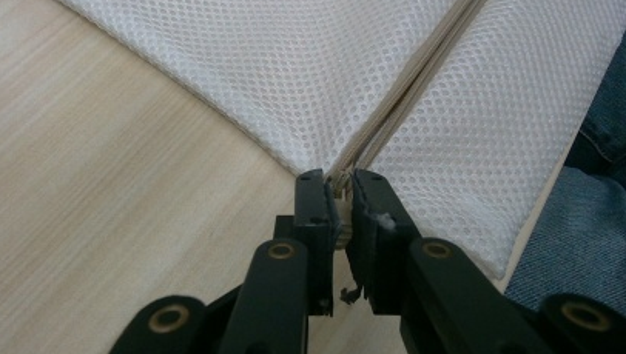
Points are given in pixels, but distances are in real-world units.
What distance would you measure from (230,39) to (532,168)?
14.5 cm

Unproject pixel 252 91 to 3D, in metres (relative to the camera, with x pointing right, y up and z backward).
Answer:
(-0.028, 0.039, -0.153)

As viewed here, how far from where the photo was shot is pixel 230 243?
134mm

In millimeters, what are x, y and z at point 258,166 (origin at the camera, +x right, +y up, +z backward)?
(-24, 4, -145)

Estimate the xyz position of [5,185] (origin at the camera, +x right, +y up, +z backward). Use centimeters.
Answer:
(-12.2, -0.3, -13.2)

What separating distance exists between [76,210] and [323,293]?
4.35 inches

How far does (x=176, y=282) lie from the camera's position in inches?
5.02

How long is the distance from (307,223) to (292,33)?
4.72 inches

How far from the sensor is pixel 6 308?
119 mm

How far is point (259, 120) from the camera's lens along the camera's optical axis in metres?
0.15

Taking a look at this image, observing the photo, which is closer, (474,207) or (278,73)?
(474,207)

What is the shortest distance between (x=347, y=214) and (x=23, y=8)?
18.1 cm

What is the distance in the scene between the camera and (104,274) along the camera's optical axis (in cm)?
12.6

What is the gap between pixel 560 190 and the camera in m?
0.22

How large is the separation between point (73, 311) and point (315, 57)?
14.5cm

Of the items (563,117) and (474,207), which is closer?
(474,207)

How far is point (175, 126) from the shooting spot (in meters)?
0.14

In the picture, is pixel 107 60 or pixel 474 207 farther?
pixel 107 60

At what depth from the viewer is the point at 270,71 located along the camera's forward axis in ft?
0.51

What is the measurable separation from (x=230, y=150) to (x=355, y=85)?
61 millimetres

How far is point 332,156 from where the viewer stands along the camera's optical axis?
0.438ft
